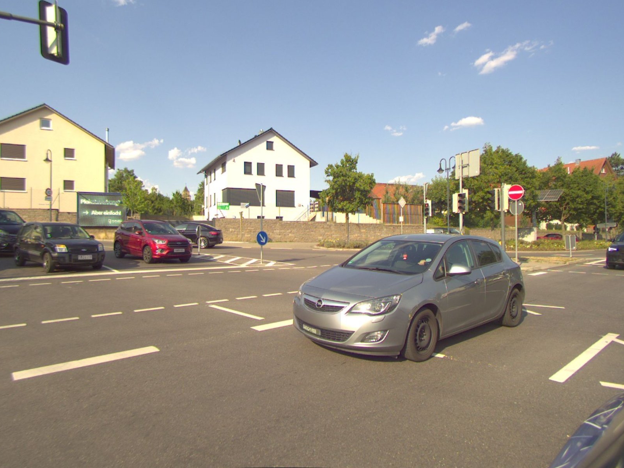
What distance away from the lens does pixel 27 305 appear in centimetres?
673

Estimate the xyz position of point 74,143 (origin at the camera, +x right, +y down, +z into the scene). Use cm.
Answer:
(-2181, -797, 3405)

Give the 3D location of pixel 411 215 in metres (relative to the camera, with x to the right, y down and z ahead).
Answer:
(12.32, -2.16, 49.27)

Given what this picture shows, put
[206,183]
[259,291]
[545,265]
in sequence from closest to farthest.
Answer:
[259,291] → [545,265] → [206,183]

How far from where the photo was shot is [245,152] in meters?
41.7

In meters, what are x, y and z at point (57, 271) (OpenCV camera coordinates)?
(-7.87, 1.11, 11.47)

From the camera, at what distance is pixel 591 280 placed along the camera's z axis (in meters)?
12.3

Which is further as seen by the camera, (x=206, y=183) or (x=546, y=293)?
(x=206, y=183)

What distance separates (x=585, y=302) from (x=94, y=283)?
37.0 ft

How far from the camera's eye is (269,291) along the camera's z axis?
9.13 m

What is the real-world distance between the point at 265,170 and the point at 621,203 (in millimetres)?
39489

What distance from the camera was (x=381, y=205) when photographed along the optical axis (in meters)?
48.0

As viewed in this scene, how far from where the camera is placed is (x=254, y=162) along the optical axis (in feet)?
139

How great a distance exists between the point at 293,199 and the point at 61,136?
77.8ft

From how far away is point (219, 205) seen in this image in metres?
36.0

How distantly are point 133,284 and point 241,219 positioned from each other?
82.6ft

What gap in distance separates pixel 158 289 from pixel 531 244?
2846 centimetres

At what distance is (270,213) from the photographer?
43.1 m

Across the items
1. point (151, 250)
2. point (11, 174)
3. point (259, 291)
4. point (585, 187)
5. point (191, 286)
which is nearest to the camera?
point (259, 291)

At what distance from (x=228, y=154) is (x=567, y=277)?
3408cm

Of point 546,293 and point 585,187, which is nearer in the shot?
point 546,293

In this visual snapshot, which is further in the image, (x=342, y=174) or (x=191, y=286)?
(x=342, y=174)

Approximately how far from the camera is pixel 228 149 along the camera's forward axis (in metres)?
40.4
